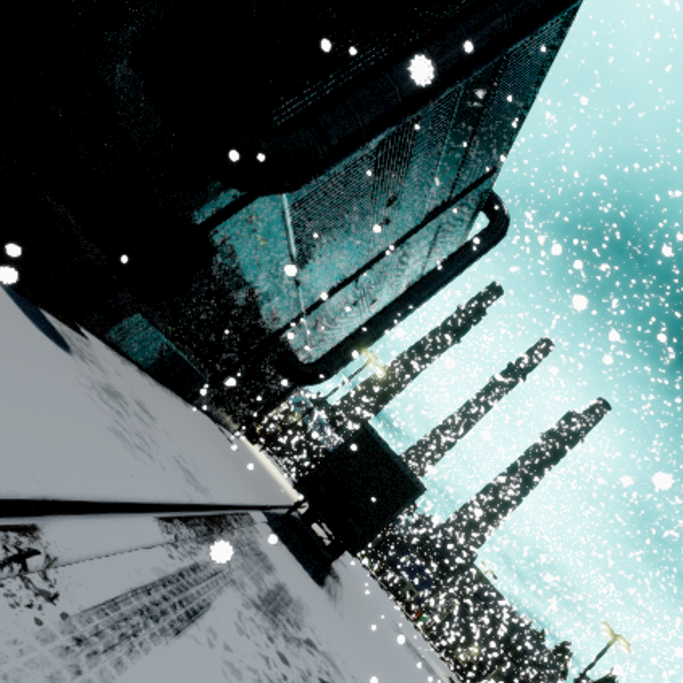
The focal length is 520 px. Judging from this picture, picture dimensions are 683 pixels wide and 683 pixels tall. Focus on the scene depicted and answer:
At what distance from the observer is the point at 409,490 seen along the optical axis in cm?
1457

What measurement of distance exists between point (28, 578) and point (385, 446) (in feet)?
40.2

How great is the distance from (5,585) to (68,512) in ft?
3.87

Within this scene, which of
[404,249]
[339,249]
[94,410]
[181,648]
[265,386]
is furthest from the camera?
[265,386]

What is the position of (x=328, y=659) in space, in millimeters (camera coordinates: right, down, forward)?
(-206, 5404, 8311)

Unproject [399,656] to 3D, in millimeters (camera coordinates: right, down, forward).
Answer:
(2171, 11691, 17893)

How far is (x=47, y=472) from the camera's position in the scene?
4.00 metres

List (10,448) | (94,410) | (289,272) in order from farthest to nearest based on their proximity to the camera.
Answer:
(289,272), (94,410), (10,448)

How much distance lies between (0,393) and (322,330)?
18.2m

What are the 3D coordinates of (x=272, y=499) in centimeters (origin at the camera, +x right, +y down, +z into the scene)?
(-224, 533, 1714)

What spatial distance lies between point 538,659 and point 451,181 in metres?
62.7

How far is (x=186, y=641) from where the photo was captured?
443cm

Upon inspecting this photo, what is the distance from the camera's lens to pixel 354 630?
13199 millimetres

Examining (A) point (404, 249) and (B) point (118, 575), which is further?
(A) point (404, 249)

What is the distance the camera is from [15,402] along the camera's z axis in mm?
4625

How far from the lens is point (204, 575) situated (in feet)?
20.5

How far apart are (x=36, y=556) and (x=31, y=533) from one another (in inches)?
9.5

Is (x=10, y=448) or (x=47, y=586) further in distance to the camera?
(x=10, y=448)

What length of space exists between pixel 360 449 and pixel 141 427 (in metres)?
7.89

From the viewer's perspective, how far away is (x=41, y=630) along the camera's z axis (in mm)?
3029

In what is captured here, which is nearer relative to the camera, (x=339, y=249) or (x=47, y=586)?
(x=47, y=586)

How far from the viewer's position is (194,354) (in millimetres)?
15759

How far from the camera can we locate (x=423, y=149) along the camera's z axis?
1542 cm
